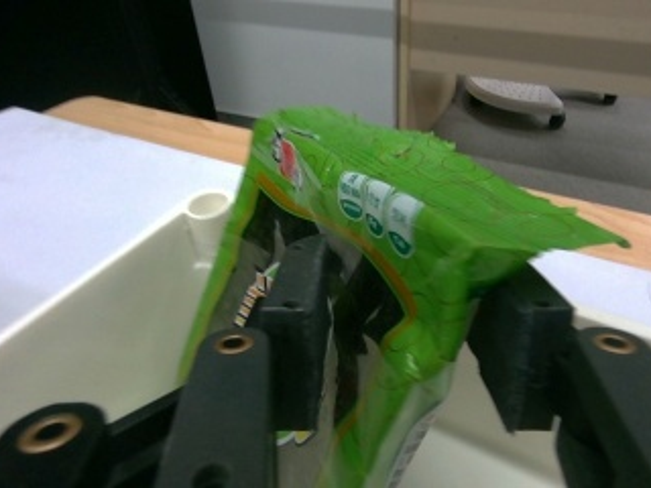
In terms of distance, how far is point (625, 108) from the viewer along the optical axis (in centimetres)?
160.9

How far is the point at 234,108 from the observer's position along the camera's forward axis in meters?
1.640

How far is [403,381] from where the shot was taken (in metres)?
0.077

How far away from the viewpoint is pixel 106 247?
0.290 m

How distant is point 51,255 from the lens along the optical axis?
29.0 cm

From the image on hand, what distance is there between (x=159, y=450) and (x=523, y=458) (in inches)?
5.78

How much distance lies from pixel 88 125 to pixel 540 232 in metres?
0.492

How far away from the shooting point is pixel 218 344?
7.0 centimetres

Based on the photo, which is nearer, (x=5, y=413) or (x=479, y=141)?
(x=5, y=413)

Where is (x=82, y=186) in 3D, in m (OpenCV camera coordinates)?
(-0.185, -0.044, 0.351)

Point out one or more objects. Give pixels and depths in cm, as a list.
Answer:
- packet (387, 245): 8.3 cm
- tray wall (82, 306): 14.7 cm

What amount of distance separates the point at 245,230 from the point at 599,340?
0.328ft

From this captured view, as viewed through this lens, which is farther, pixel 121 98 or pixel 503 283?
pixel 121 98

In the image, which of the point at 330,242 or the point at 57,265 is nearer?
the point at 330,242

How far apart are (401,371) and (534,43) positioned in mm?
1254

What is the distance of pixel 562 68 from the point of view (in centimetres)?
108.4

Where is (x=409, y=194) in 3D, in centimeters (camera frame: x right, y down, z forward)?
(1.6, -0.9, 8.2)

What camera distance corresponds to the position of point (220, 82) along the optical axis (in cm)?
157.9
